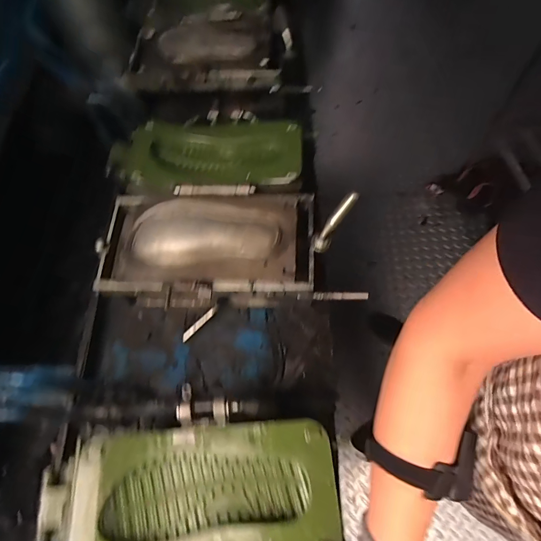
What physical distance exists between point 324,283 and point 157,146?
913 mm

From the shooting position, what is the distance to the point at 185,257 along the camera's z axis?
0.611 m

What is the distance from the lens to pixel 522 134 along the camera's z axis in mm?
1353

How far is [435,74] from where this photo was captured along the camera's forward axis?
80.04 inches

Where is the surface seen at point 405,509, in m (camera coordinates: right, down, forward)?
(0.136, 0.241, 0.347)

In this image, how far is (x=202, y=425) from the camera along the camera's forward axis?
0.505 meters

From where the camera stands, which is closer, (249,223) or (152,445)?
(152,445)

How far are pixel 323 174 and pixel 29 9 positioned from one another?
1404 millimetres

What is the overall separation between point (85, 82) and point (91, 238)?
2.205ft

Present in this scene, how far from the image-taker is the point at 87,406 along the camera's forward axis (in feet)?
2.063

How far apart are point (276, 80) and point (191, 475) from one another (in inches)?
33.60

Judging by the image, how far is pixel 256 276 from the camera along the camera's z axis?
1.971 ft

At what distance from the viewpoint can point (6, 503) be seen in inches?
46.69

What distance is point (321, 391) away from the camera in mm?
652

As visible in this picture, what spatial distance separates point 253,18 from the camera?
3.045 ft

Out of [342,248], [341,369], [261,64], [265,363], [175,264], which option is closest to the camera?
[175,264]

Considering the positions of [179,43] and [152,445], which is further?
[179,43]

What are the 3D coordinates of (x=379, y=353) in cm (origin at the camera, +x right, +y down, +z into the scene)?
(42.9, 32.8, 135.7)

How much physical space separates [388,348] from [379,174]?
955 mm

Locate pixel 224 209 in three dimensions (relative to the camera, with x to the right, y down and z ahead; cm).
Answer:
(-8.7, -11.5, 64.8)

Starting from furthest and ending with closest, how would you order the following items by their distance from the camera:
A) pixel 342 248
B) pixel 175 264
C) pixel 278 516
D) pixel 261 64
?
pixel 342 248, pixel 261 64, pixel 175 264, pixel 278 516

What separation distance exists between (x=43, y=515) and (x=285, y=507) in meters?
0.331

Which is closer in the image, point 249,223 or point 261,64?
point 249,223
